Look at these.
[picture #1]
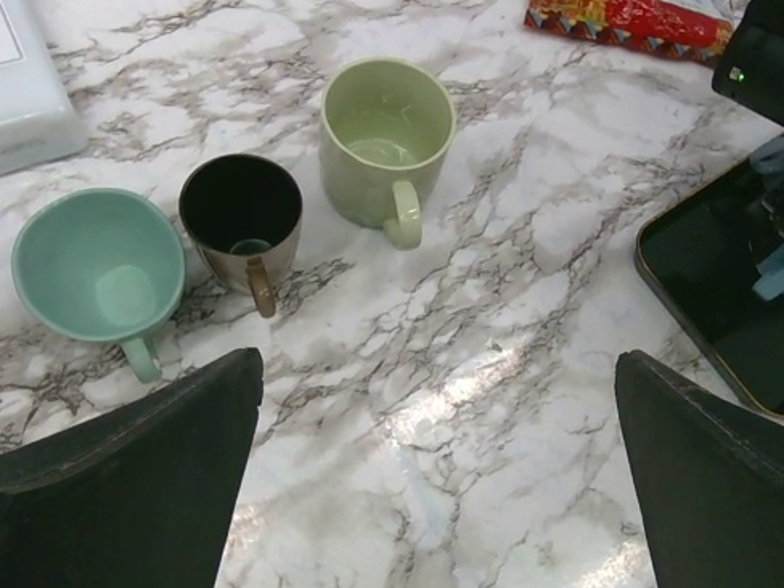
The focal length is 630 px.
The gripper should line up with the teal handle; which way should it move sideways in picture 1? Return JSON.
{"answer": "left"}
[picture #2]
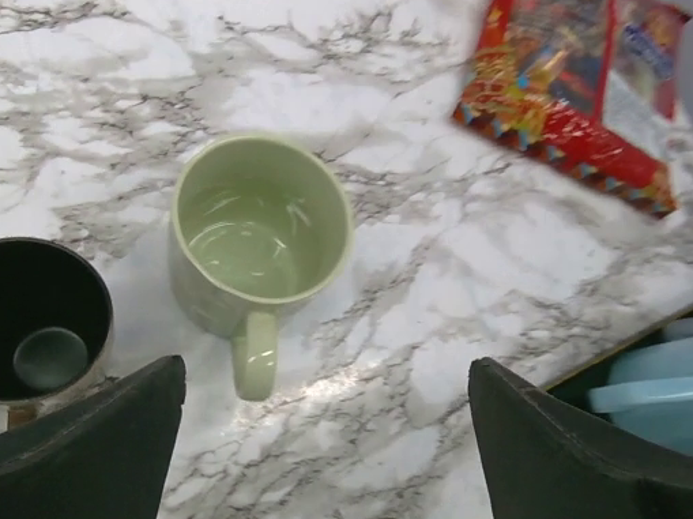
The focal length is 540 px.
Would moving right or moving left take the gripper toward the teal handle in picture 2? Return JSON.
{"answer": "right"}
